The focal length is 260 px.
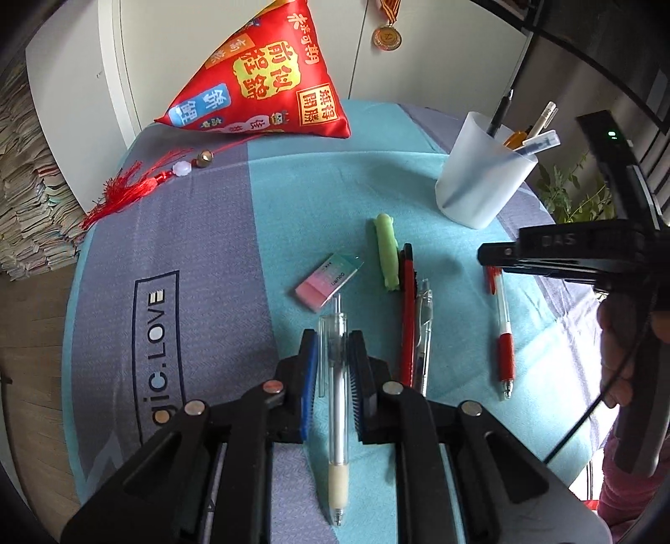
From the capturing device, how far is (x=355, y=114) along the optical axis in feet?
1.060

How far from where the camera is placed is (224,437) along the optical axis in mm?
63

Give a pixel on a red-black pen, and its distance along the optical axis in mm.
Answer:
(406, 309), 161 mm

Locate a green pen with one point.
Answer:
(387, 250)

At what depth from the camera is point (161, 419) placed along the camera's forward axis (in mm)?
107

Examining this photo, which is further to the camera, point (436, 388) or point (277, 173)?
point (277, 173)

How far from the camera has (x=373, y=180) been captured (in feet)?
0.789

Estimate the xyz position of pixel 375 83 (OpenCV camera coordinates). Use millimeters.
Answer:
(97, -469, 506)

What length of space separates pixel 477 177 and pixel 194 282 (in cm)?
23.7

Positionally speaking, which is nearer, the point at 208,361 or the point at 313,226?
the point at 208,361

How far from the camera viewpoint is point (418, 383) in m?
0.140

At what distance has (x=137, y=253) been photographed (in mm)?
161

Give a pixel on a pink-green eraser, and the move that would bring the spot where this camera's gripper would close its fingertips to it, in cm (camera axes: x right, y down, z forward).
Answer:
(328, 280), offset (-0.5, -3.0, 3.4)

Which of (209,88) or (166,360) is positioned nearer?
(166,360)

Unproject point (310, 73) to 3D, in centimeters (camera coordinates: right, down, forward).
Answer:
(-2.5, -20.0, 19.9)

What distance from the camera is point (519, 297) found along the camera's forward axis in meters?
0.193

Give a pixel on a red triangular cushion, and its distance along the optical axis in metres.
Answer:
(260, 83), 0.181 metres

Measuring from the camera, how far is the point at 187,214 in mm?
188

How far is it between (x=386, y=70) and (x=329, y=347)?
0.651 m

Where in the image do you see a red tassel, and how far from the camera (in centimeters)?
[129,188], 18.4 centimeters

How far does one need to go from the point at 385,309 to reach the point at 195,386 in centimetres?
13.1

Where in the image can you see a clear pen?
[423, 327]

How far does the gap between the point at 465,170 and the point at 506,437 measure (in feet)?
0.674
